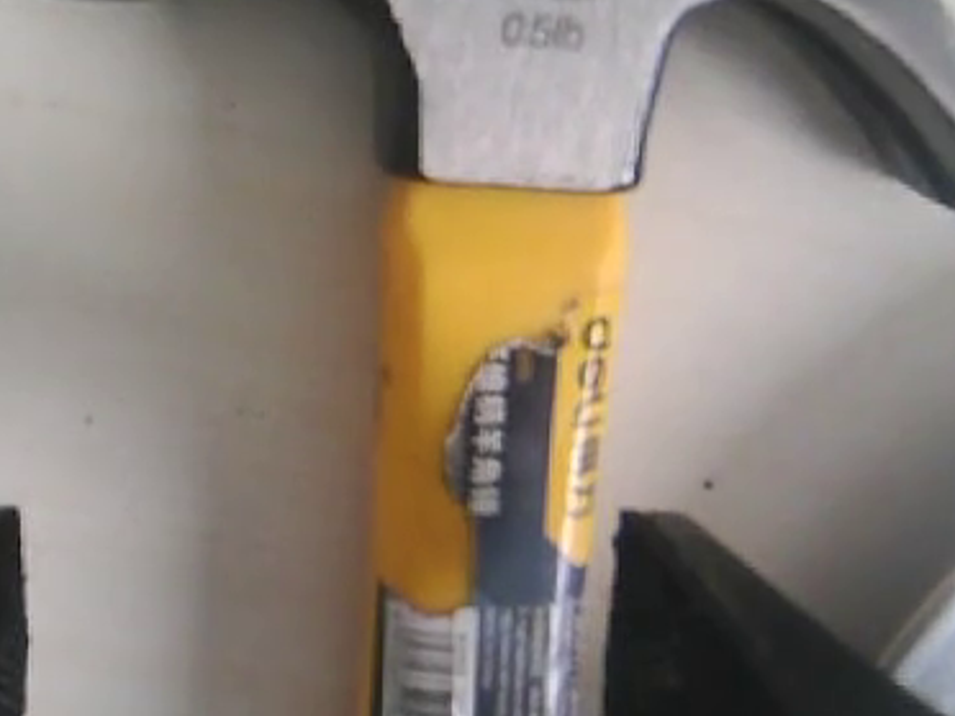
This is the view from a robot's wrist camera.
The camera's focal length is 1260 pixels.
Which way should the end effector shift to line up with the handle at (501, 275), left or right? Easy: right.
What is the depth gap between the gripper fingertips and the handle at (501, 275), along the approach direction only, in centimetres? That'd be 1.7 cm.
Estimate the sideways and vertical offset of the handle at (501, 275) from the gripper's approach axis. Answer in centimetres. It's 1.7 cm right and 2.6 cm up.
